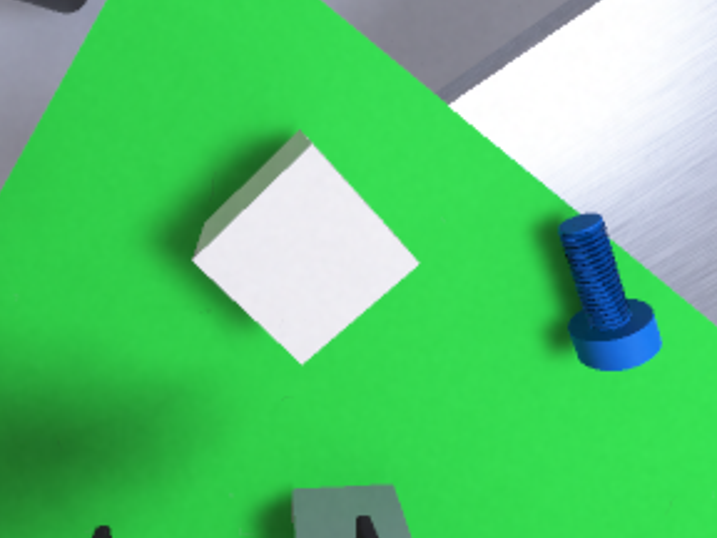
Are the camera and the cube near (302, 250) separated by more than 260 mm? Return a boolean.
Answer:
false
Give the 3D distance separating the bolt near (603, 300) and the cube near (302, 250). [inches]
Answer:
4.9
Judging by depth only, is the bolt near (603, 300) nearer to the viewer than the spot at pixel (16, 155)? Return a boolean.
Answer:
true
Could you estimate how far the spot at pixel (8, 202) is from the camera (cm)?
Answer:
21.6
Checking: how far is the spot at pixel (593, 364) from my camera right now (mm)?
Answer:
252
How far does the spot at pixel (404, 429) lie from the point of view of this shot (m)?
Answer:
0.275
